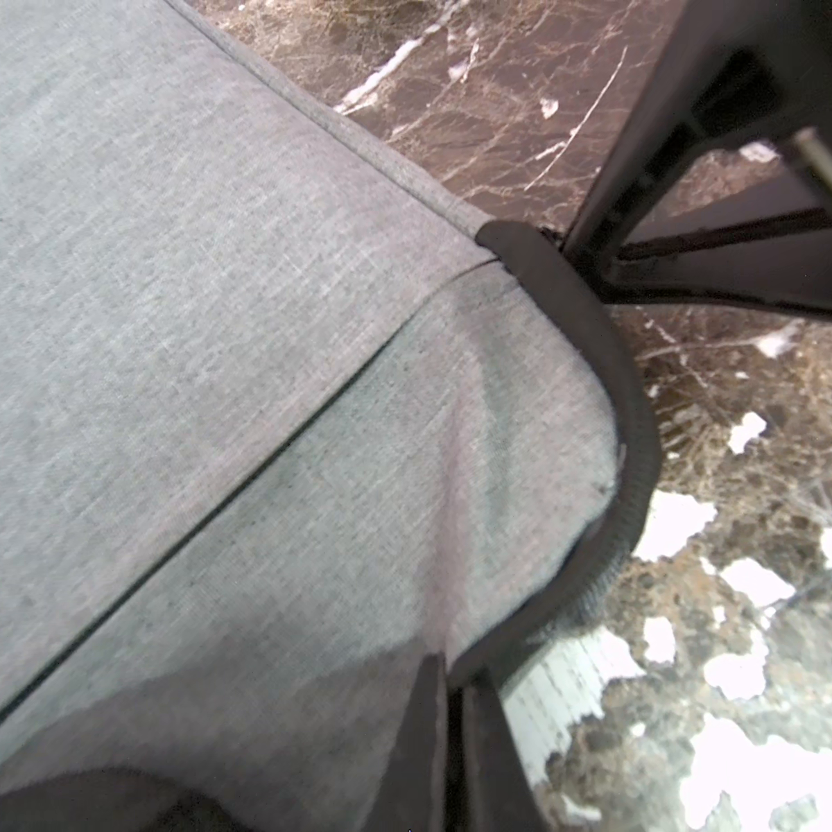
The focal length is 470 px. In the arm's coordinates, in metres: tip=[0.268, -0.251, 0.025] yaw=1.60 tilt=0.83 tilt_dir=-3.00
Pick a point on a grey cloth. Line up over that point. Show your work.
Grey cloth: pixel (141, 292)
Where the gripper would land: (454, 677)
Offset right in the image ≈ -0.081 m
Offset up in the image ≈ 0.084 m
Image right, in the arm's axes = (cos(yaw), sin(yaw)) = (cos(1.60), sin(1.60)) = (-0.029, 1.000)
Image up, in the arm's axes = (-sin(yaw), cos(yaw)) = (-1.000, -0.029)
Move = offset right · image right + offset up · image up = -0.081 · (-0.029, 1.000) + 0.084 · (-1.000, -0.029) = (-0.082, -0.083) m
Goal = tip + move = (0.268, -0.251) + (-0.082, -0.083) = (0.186, -0.334) m
Length of the move = √((-0.082)² + (-0.083)²) = 0.117 m
Lined up to begin with (within 0.02 m)? 0.117 ≥ 0.02, so no
